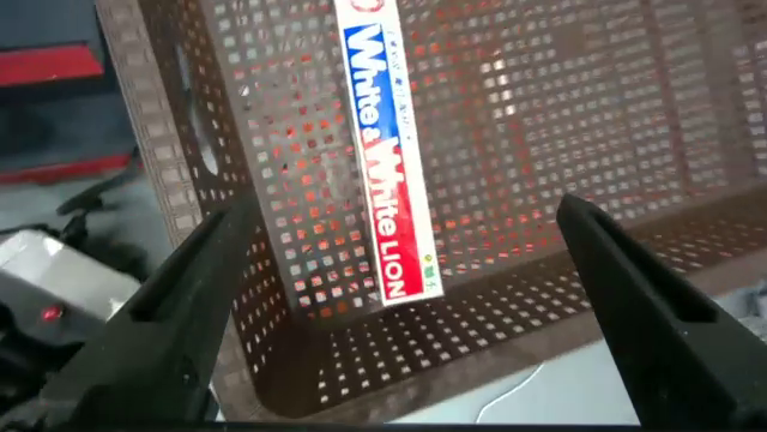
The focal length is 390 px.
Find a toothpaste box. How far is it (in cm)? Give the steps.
Location: (386, 168)
Endpoints: (357, 153), (417, 144)
Span in the image = √((417 − 357)² + (153 − 144)²) = 61 px
Real span ≈ 3.4 cm
Distance = focal length × real span / span in the image = 390 × 3.4 / 61 = 21.7 cm
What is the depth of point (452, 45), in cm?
28.0
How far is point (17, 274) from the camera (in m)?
0.691
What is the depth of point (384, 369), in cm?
21.2
